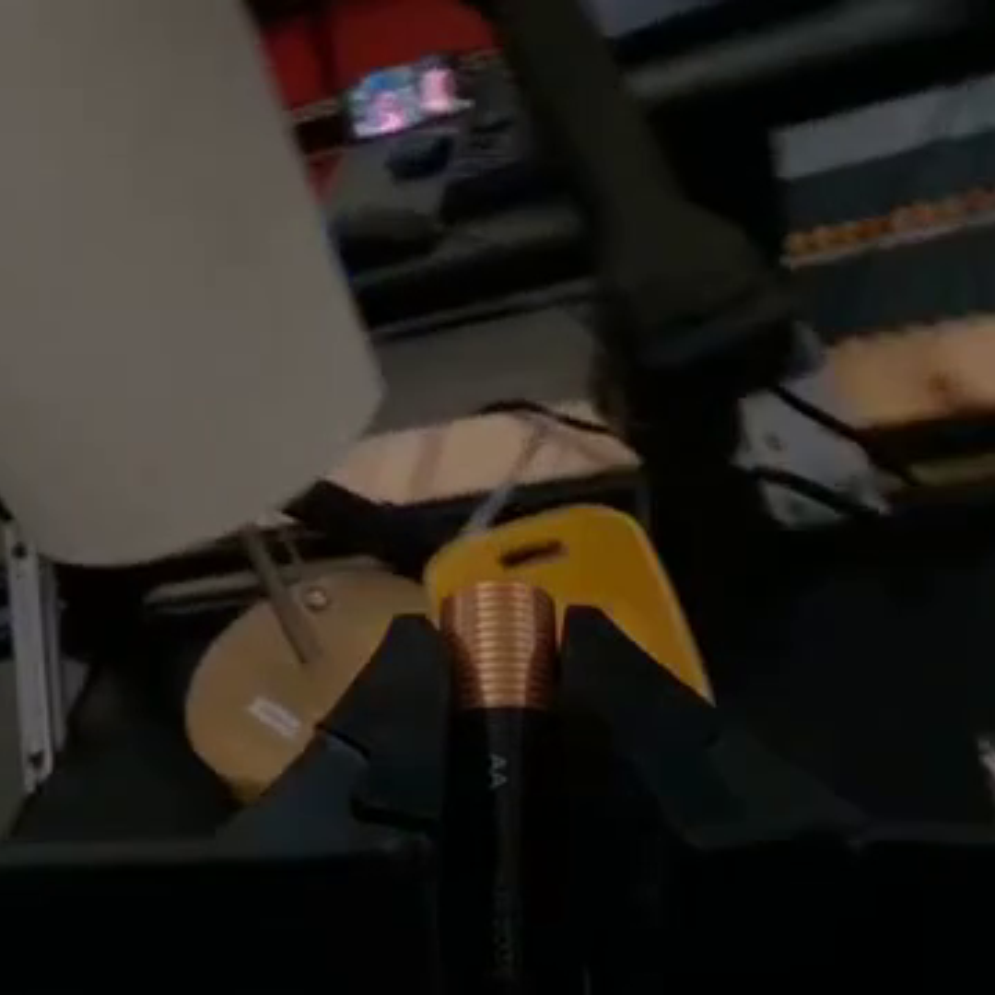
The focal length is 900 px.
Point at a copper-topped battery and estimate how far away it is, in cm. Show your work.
Position in the image: (498, 626)
Opposite edges: (451, 645), (554, 645)
Size in pixels = 554 - 451 = 103 px
Actual size ≈ 1.1 cm
Depth = focal length · actual size / size in pixels = 900 · 1.1 / 103 = 9.6 cm
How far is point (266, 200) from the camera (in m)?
0.291
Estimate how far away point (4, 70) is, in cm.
24.0
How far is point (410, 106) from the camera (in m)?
1.061
